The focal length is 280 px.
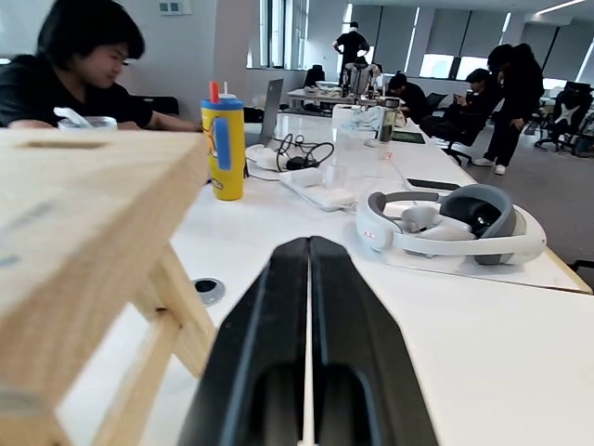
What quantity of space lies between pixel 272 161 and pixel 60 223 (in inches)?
31.01

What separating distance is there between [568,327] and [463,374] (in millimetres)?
189

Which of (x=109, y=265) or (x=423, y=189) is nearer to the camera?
(x=109, y=265)

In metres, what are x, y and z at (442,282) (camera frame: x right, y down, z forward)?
(0.214, 0.070, 0.432)

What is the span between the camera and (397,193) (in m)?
0.58

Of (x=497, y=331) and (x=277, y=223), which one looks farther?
(x=277, y=223)

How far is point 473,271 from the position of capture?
0.46 meters

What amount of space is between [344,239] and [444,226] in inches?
7.54

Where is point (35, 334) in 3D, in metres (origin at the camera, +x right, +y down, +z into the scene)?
(-0.071, 0.026, 0.074)

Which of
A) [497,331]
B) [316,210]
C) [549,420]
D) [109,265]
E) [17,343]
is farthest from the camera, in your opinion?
[316,210]

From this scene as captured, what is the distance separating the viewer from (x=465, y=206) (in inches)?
21.70

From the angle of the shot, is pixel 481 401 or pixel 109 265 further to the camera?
pixel 481 401

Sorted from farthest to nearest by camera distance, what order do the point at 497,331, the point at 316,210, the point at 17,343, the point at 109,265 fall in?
the point at 316,210, the point at 497,331, the point at 109,265, the point at 17,343

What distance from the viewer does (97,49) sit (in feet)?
2.75

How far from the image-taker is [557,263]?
0.49 m

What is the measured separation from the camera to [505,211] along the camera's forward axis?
0.44m

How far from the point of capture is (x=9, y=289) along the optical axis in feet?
0.24

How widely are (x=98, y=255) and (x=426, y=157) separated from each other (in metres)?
1.21

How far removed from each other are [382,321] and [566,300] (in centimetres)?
50.6

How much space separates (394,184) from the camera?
0.80 metres

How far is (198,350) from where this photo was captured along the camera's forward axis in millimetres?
224

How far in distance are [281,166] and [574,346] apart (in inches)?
28.93

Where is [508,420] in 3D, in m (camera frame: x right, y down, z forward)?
(0.190, 0.170, 0.258)
